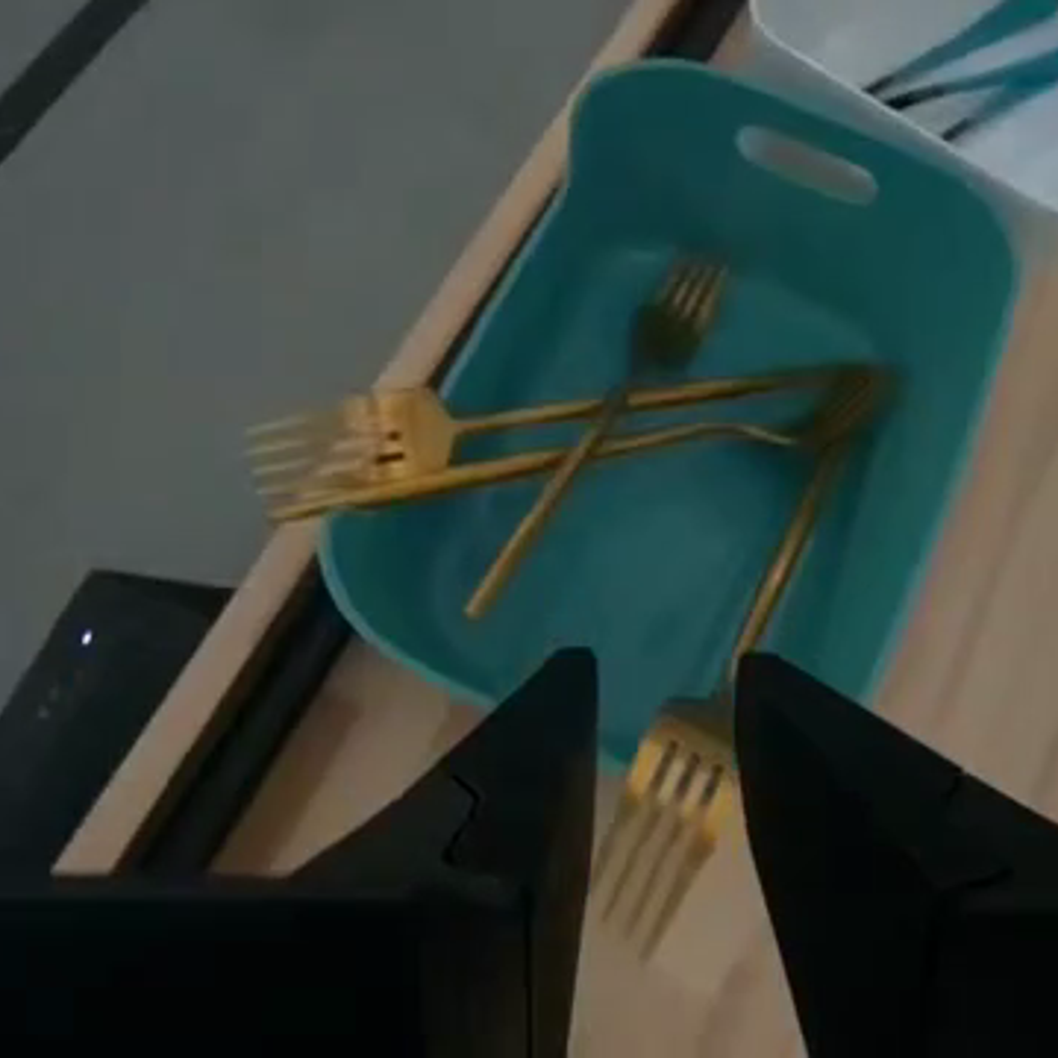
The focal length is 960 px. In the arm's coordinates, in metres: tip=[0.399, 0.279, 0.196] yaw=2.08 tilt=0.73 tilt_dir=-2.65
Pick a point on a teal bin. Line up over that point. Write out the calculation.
Teal bin: at (941, 324)
Where the gripper would land: (635, 812)
Error right in the picture ≈ 0.102 m
Error up in the picture ≈ 0.156 m
Picture right, in the arm's axes = (cos(yaw), sin(yaw)) = (cos(2.08), sin(2.08)) = (-0.487, 0.873)
Picture up, in the arm's axes = (-sin(yaw), cos(yaw)) = (-0.873, -0.487)
Move = error right × picture right + error up × picture up = 0.102 × (-0.487, 0.873) + 0.156 × (-0.873, -0.487) = (-0.186, 0.013) m
Goal = tip + move = (0.399, 0.279) + (-0.186, 0.013) = (0.213, 0.292) m
Length of the move = √((-0.186)² + 0.013²) = 0.186 m
Lined up before the move (within 0.02 m)? 0.186 ≥ 0.02, so no
